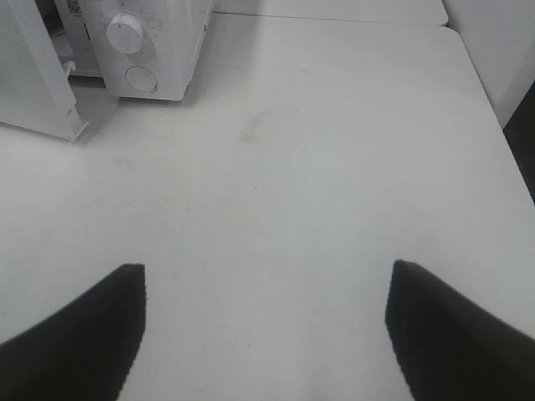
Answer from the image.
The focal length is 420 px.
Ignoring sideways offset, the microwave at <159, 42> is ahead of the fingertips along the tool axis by 38.3cm.
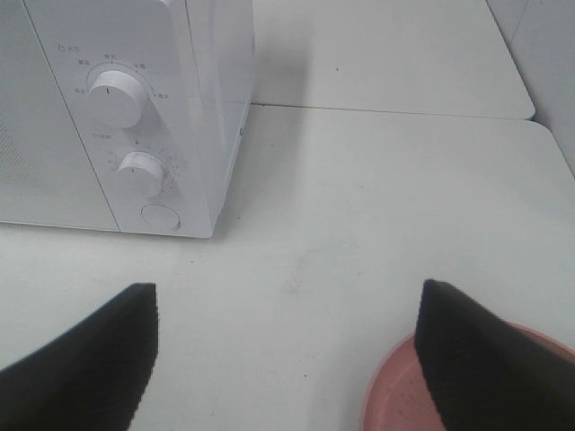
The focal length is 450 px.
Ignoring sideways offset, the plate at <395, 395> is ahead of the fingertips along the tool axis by 17.3cm.
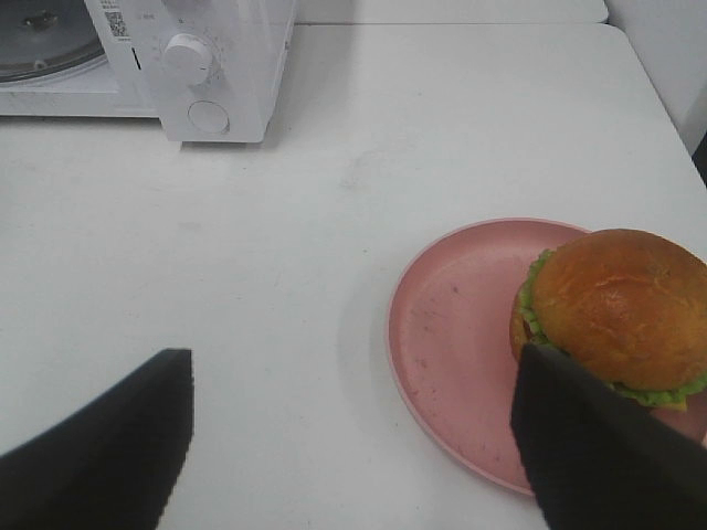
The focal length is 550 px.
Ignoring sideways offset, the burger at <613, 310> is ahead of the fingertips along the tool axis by 16.3cm.
